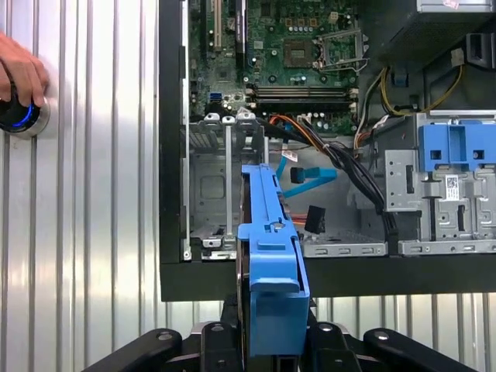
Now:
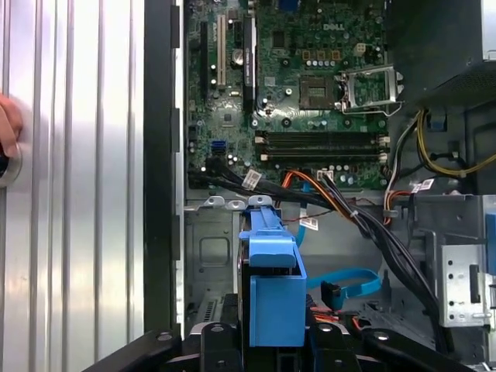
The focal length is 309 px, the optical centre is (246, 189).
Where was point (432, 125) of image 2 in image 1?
[395, 81]
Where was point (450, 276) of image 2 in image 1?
[391, 173]
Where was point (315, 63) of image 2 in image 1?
[296, 29]
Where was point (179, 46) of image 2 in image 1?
[185, 0]
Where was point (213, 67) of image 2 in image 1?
[211, 32]
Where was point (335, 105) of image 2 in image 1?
[313, 64]
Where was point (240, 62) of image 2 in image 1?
[233, 28]
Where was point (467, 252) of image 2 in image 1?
[404, 155]
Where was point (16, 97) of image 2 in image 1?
[44, 57]
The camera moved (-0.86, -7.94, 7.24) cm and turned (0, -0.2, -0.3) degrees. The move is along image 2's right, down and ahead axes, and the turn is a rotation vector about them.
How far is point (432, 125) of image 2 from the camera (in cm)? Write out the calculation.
In image 1: (395, 81)
Lens distortion: small
Corrected for the turn = (395, 81) rotated by (0, 0.2, 0.3) degrees = (397, 82)
Shift in y = 82 - 125 = -43 px
Pixels from centre = 82 - 189 = -107 px
Depth = (focal length * move down - pixels from centre * move ahead) / shift = (309 * (-7.94) - (-107) * 7.24) / (-43) = (-2453.46 - (-774.68)) / (-43) = -1678.78 / (-43) = 39.0 cm
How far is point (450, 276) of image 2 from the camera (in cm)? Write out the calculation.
In image 1: (391, 173)
Lens distortion: small
Corrected for the turn = (391, 173) rotated by (0, 0.2, 0.3) degrees = (392, 174)
Shift in y = 174 - 276 = -102 px
Pixels from centre = 174 - 189 = -15 px
Depth = (focal length * move down - pixels from centre * move ahead) / shift = (309 * (-7.94) - (-15) * 7.24) / (-102) = (-2453.46 - (-108.6)) / (-102) = -2344.86 / (-102) = 23.0 cm
